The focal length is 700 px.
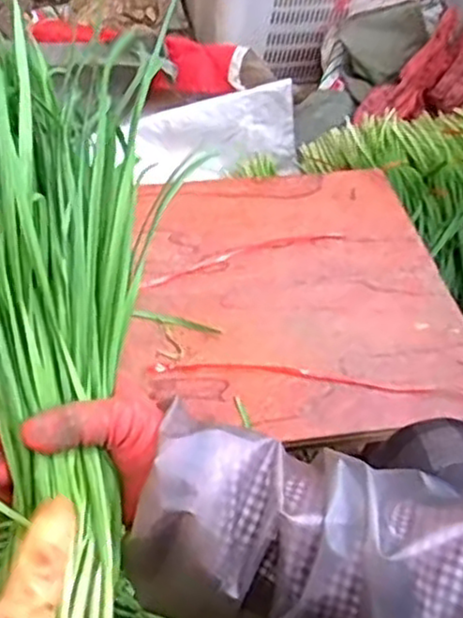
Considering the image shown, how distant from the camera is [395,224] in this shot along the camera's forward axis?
910 millimetres

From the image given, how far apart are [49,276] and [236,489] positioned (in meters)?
0.160

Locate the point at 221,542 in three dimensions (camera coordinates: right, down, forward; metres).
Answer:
(-0.007, 0.127, 0.388)

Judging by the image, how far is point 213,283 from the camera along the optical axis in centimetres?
80.5

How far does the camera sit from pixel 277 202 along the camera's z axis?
0.912m

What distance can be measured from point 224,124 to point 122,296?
1039mm

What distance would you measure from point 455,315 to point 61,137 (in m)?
0.543

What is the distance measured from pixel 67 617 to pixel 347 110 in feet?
4.182

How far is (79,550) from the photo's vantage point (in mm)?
377

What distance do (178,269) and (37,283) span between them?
1.393ft

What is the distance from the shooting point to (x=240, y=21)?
1.560 m

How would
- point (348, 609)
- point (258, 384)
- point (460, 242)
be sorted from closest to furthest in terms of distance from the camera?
point (348, 609) → point (258, 384) → point (460, 242)

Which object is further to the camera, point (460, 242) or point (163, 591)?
point (460, 242)

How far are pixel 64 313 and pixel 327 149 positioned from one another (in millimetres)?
981

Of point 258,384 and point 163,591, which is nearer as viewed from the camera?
point 163,591

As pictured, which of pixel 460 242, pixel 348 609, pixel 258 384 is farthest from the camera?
pixel 460 242

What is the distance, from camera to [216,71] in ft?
4.764

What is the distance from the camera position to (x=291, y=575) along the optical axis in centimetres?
39.2

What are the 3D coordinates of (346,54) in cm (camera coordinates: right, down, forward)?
(24.0, -54.7, 153.8)

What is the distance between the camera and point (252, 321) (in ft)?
2.556

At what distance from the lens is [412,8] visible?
59.45 inches

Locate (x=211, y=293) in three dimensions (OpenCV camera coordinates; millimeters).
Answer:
(-26, -17, 795)
